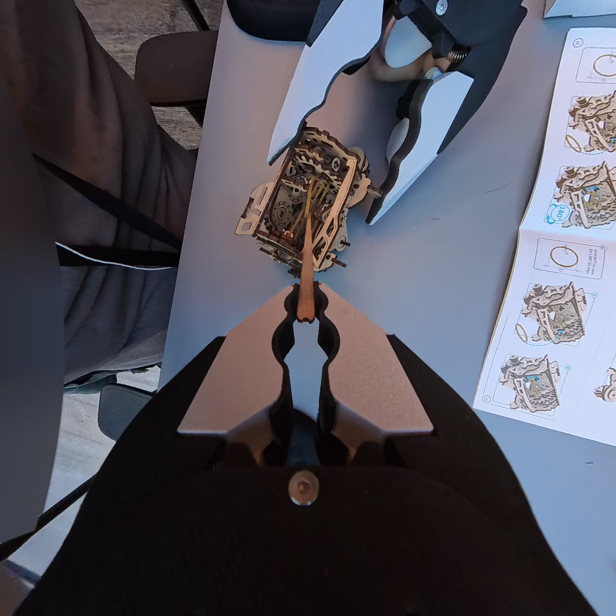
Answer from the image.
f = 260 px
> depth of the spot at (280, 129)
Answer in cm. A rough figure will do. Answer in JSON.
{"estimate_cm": 17}
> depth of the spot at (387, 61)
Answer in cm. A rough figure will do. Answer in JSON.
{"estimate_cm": 17}
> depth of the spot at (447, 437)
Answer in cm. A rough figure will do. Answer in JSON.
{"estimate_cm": 6}
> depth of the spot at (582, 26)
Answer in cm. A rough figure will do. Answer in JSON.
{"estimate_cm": 20}
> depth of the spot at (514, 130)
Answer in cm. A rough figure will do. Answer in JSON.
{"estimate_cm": 21}
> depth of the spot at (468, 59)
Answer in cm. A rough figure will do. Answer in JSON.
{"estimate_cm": 15}
